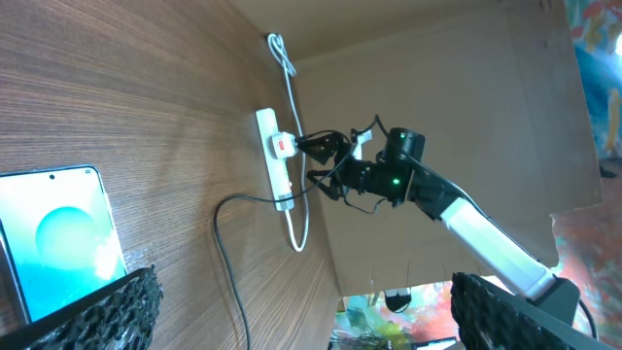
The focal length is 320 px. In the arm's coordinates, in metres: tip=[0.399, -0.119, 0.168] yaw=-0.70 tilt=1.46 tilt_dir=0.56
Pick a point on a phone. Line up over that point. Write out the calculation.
Phone: at (61, 246)
Spot straight below the gripper: left of the picture
Offset right in the picture ≈ 0.026 m
Offset up in the picture ≈ 0.067 m
Picture right, in the arm's axes = (cos(yaw), sin(yaw)) = (cos(-0.70), sin(-0.70)) = (0.765, -0.644)
Picture up, in the arm's axes = (-sin(yaw), cos(yaw)) = (0.644, 0.765)
Move = offset right · picture right + offset up · picture up = 0.026 · (0.765, -0.644) + 0.067 · (0.644, 0.765) = (0.063, 0.035) m
New position = tip + move = (0.399, -0.119) + (0.063, 0.035) = (0.462, -0.084) m
Length of the move = √(0.063² + 0.035²) = 0.072 m
Already lined up (within 0.02 m)? 0.072 ≥ 0.02, so no
